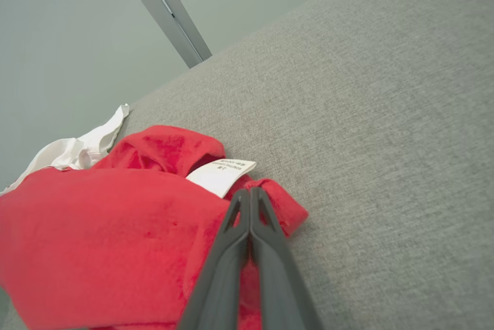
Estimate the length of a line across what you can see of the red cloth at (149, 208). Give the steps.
Real size ~ 15.8 cm
Edges: (26, 324), (220, 143)
Apparent size = sqrt((220 - 26)**2 + (324 - 143)**2) = 265 px
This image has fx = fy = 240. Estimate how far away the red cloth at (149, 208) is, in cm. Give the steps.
Depth = focal length * real size / apparent size = 240 * 15.8 / 265 = 14.3 cm
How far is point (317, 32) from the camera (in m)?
0.221
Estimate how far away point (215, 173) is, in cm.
13.5
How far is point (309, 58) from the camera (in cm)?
20.0
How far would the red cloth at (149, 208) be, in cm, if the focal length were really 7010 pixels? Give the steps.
Depth = focal length * real size / apparent size = 7010 * 15.8 / 265 = 418.0 cm
